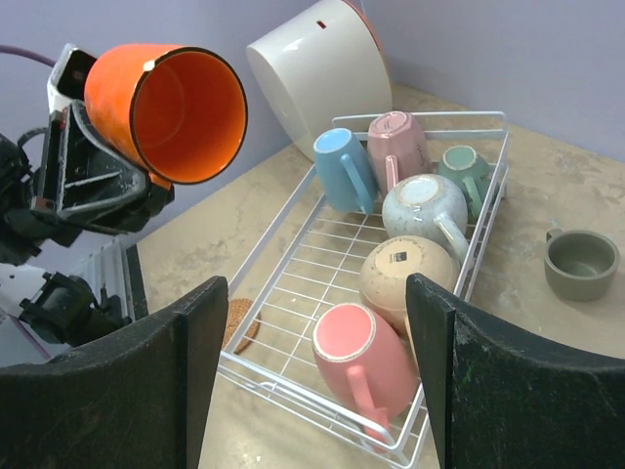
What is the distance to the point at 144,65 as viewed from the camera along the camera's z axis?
226 mm

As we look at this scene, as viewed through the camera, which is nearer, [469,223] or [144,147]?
[144,147]

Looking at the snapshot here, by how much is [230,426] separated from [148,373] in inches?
17.38

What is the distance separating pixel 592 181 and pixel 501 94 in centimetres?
22.1

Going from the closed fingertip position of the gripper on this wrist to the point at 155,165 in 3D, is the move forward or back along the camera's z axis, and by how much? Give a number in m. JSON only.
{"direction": "forward", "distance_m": 0.123}

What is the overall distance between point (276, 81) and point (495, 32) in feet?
1.150

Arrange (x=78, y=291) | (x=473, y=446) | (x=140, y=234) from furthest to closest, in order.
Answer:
(x=140, y=234), (x=78, y=291), (x=473, y=446)

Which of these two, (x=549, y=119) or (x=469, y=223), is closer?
(x=469, y=223)

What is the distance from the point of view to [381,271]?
14.51 inches

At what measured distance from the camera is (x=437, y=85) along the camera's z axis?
785mm

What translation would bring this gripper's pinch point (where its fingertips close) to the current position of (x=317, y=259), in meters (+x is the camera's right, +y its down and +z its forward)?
(-0.001, 0.015, 0.455)

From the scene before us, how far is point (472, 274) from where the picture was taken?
424 millimetres

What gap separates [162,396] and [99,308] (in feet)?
2.351

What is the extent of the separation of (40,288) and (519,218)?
0.676 metres

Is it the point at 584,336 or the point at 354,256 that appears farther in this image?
the point at 354,256

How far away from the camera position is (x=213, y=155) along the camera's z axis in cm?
28.7

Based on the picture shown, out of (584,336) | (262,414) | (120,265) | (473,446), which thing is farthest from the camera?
(120,265)

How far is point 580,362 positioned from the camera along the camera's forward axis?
0.060 metres

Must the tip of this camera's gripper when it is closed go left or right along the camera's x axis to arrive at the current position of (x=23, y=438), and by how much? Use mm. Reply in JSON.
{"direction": "left", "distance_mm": 39}

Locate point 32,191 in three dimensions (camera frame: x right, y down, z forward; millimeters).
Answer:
(-245, -41, 323)

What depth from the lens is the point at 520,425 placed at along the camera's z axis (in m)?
0.066

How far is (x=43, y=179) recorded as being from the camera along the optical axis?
0.292 m

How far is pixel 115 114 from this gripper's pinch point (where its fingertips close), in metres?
0.180

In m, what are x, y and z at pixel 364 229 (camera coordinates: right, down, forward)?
(0.072, -0.017, 0.610)

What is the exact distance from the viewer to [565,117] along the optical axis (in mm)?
562

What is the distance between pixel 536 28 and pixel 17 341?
104.8 centimetres

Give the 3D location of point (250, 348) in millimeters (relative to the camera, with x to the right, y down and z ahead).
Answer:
(-96, 152, 535)
